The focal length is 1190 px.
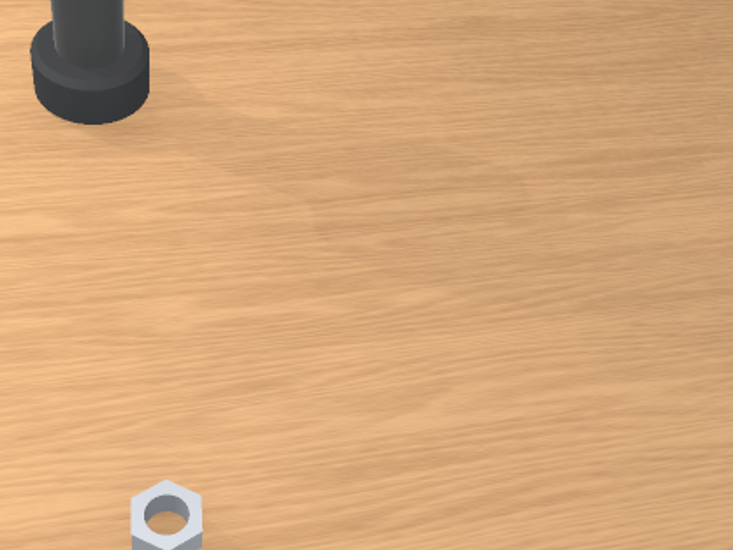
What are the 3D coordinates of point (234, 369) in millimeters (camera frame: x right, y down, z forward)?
(-69, 49, 617)

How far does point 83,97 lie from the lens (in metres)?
0.689

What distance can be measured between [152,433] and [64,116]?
0.220 meters

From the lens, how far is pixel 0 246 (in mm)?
646

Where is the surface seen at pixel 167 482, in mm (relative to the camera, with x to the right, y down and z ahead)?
(-93, 97, 552)

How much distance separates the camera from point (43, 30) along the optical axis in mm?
706

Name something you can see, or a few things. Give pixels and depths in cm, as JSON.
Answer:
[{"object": "nut", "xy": [160, 503], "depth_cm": 55.3}]

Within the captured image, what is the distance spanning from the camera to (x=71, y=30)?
2.204 feet

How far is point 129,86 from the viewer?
0.698m

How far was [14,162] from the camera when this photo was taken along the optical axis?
0.685m

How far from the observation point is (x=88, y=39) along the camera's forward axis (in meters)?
0.676

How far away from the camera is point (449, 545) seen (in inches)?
22.46

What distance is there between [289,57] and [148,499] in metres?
0.339
